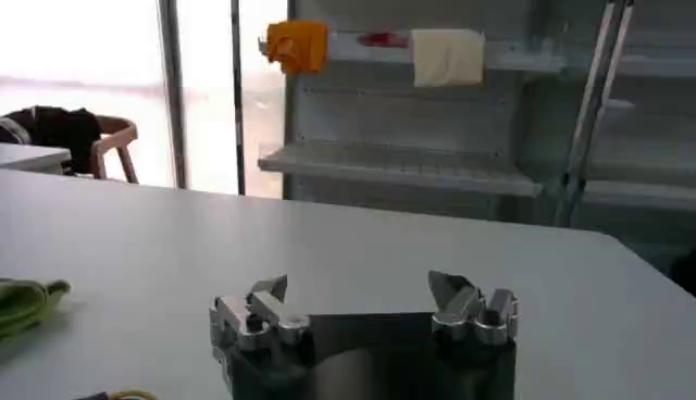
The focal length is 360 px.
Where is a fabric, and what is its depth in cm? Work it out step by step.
Position in the image: (448, 49)
Edges: (413, 58), (483, 58)
Size in the image = 483 - 413 = 70 px
True size ≈ 19.4 cm
Distance from the camera = focal length × true size / size in the image = 360 × 19.4 / 70 = 99.8 cm
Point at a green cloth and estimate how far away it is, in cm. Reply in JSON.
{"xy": [29, 299], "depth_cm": 30.4}
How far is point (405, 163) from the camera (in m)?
1.247
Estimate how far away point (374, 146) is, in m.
1.461
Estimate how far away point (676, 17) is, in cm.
117.9
